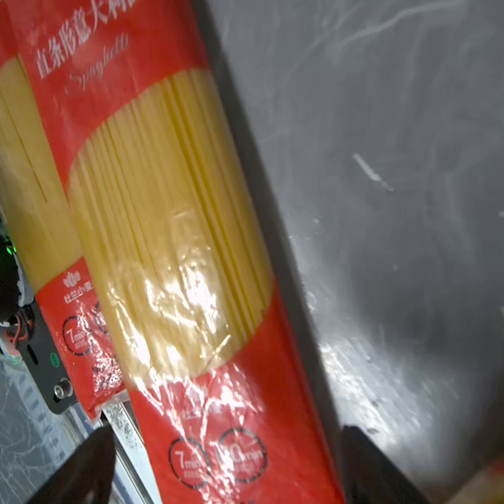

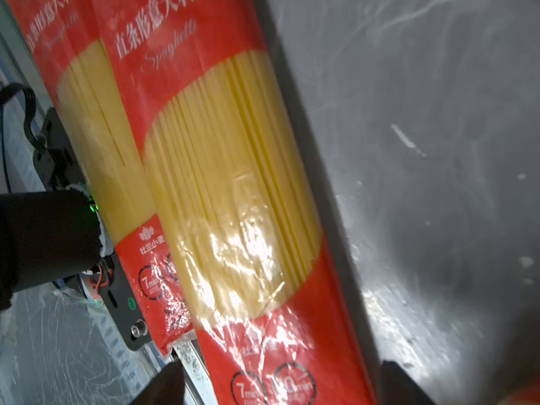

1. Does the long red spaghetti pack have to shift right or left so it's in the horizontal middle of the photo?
Right.
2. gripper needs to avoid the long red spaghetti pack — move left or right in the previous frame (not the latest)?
Right.
